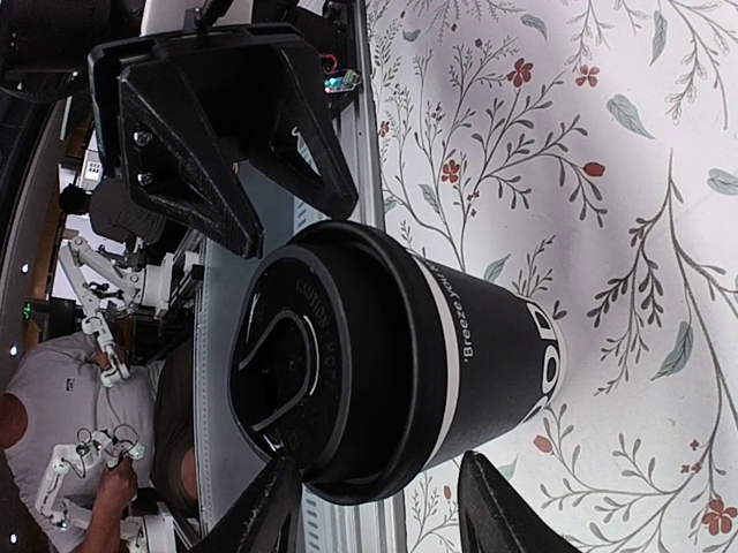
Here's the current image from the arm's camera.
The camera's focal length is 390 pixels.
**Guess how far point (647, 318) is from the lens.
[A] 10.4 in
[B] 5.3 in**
[B] 5.3 in

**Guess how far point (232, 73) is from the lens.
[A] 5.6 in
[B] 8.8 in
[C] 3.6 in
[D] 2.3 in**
[A] 5.6 in

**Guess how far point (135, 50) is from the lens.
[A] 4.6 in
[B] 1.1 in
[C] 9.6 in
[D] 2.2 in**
[A] 4.6 in

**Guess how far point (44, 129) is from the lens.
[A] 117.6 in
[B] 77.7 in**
[A] 117.6 in

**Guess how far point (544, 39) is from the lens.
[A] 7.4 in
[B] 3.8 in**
[A] 7.4 in

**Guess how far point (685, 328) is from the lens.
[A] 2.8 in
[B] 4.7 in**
[B] 4.7 in

